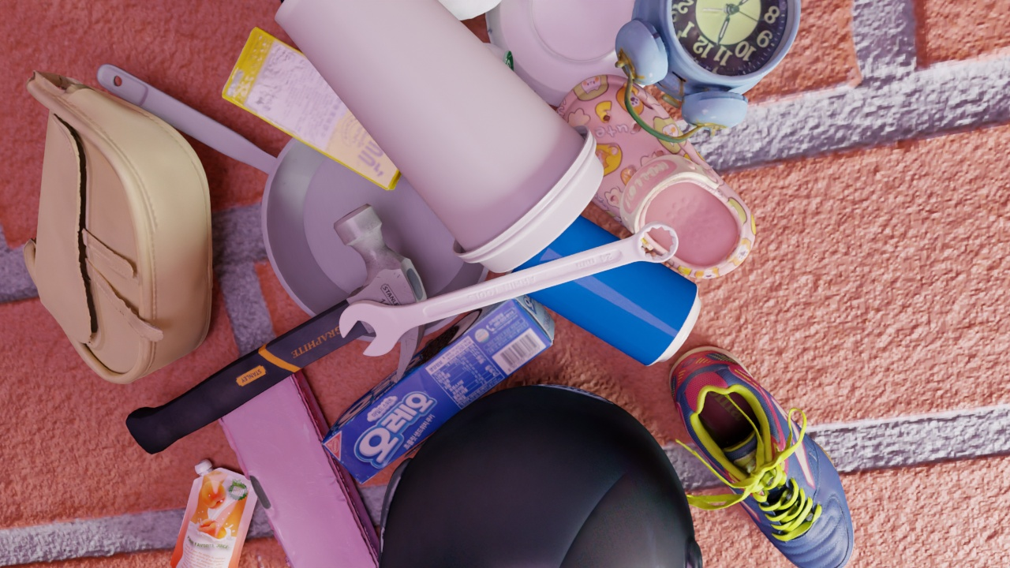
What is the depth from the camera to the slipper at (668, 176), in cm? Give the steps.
Opposite edges: (574, 86), (731, 271)
Actual span across the line of sight ≈ 19.0 cm
Span in the image = √((731 − 574)² + (271 − 86)²) = 243 px
Focal length ≈ 720 px
Distance from the camera = focal length × actual span ÷ span in the image = 720 × 19.0 ÷ 243 = 56.3 cm
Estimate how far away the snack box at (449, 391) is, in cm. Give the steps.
Opposite edges: (336, 460), (541, 305)
Actual span across the line of sight ≈ 22.8 cm
Span in the image = √((541 − 336)² + (460 − 305)²) = 257 px
Distance from the camera = focal length × actual span ÷ span in the image = 720 × 22.8 ÷ 257 = 63.9 cm
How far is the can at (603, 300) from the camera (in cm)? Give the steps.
Opposite edges: (541, 250), (686, 337)
Actual span across the line of sight ≈ 13.8 cm
Span in the image = √((686 − 541)² + (337 − 250)²) = 169 px
Distance from the camera = focal length × actual span ÷ span in the image = 720 × 13.8 ÷ 169 = 58.8 cm
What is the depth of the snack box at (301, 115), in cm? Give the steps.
Opposite edges: (228, 77), (400, 175)
Actual span across the line of sight ≈ 15.5 cm
Span in the image = √((400 − 228)² + (175 − 77)²) = 198 px
Distance from the camera = focal length × actual span ÷ span in the image = 720 × 15.5 ÷ 198 = 56.4 cm
